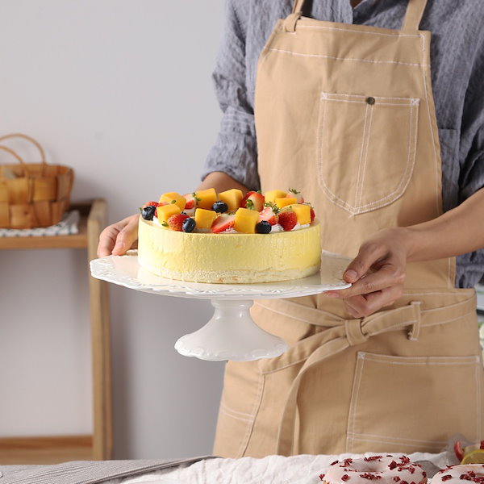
How far is the yellow cheesecake at <228, 254> from the fruit topping on cake at <231, 212>?
A) 11 centimeters
B) 8 centimeters
B)
distance the cake at <230, 237> and the white cake stand at <226, 304>
A) 9 centimeters
B) 2 centimeters
C) 5 centimeters
D) 18 centimeters
A)
The yellow cheesecake closer than 70 centimeters to the lens?
A) No
B) Yes
A)
From where this photo was taken, how far away is the white cake stand?
A) 72 centimeters
B) 134 centimeters
B)
Depth estimate for the spot at pixel <336, 327>, please.
A) 158 centimeters
B) 237 centimeters
A)
The fruit topping on cake at <231, 212> or the spot at pixel <316, 319>: which one is farther away from the camera?
A) the fruit topping on cake at <231, 212>
B) the spot at pixel <316, 319>
B)
Quick one: the spot at pixel <283, 48> nearer the lens than the cake at <230, 237>?
A) Yes
B) No
B)
